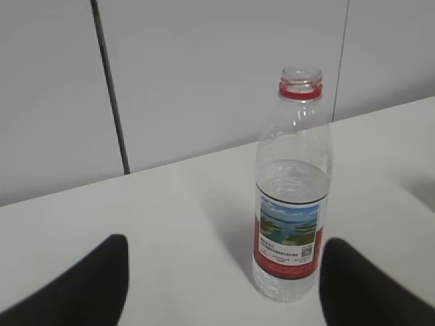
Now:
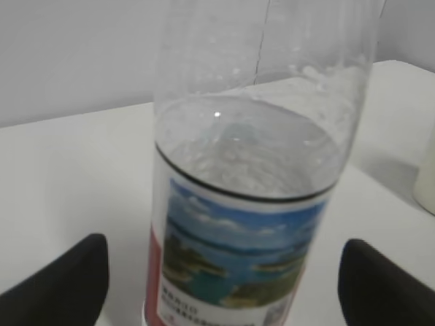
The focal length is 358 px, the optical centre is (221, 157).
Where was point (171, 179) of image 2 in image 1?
[261, 196]
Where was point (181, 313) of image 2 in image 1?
[267, 247]
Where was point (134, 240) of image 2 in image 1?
[247, 227]
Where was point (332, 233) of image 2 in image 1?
[370, 229]
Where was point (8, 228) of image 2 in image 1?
[184, 218]
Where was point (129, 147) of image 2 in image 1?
[242, 173]
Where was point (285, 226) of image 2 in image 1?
[302, 212]
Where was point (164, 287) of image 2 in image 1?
[261, 238]
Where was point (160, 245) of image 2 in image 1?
[259, 220]
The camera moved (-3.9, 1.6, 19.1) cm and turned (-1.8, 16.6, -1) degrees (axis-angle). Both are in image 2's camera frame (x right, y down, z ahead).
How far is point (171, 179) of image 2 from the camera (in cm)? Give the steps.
Same point in image 1: (261, 196)
Lens distortion: small
Corrected for the turn = (261, 196) rotated by (1.8, -16.6, 1) degrees = (156, 185)
Shift in x = 156 − 171 = -15 px
Pixels from centre = 156 − 221 = -65 px
Depth = (focal length × move right − pixels from centre × move ahead) / shift = (358 × (-3.9) − (-65) × 19.1) / (-15) = (-1396.2 − (-1241.5)) / (-15) = -154.7 / (-15) = 10.3 cm
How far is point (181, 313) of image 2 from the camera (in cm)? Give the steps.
Same point in image 1: (267, 247)
Lens distortion: small
Corrected for the turn = (267, 247) rotated by (1.8, -16.6, 1) degrees = (161, 235)
Shift in y = 235 − 313 = -78 px
Pixels from centre = 235 − 157 = 78 px
Depth = (focal length × move down − pixels from centre × move ahead) / shift = (358 × 1.6 − 78 × 19.1) / (-78) = (572.8 − 1489.8) / (-78) = -917 / (-78) = 11.8 cm
